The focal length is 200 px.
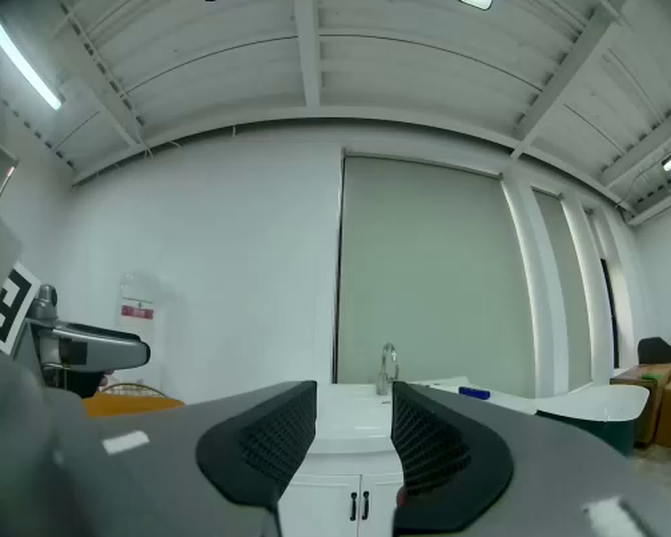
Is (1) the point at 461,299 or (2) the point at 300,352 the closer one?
(2) the point at 300,352

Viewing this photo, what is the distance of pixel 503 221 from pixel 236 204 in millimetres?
2083

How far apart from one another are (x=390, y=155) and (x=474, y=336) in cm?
155.0

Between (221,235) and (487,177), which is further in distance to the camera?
(487,177)

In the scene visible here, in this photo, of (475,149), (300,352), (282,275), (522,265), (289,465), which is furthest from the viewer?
(475,149)

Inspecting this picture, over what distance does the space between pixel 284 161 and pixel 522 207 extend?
196.7 centimetres

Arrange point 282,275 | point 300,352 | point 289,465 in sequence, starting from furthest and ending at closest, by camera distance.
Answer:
1. point 282,275
2. point 300,352
3. point 289,465

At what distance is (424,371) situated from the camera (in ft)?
3.369

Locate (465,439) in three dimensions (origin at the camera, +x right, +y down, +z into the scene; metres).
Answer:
(0.038, 0.050, 0.040)

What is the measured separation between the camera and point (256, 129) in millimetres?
1522

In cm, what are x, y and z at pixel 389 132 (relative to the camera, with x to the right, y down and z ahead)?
(41.7, -112.4, 146.2)

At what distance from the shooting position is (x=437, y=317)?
3.715ft

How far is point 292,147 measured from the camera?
4.646 feet

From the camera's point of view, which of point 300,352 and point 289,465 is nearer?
point 289,465

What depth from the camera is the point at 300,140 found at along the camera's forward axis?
143.9 cm

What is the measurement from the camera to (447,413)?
0.174 ft

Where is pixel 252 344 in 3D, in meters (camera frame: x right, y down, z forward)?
(-0.438, 0.385, 0.967)

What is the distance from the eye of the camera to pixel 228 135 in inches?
60.19

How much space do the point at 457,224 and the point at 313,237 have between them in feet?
3.538

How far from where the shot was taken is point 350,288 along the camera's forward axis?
1211 millimetres

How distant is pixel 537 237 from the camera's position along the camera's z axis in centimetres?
115.5

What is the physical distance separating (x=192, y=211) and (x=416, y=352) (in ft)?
5.728

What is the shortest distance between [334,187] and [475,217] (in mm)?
1136
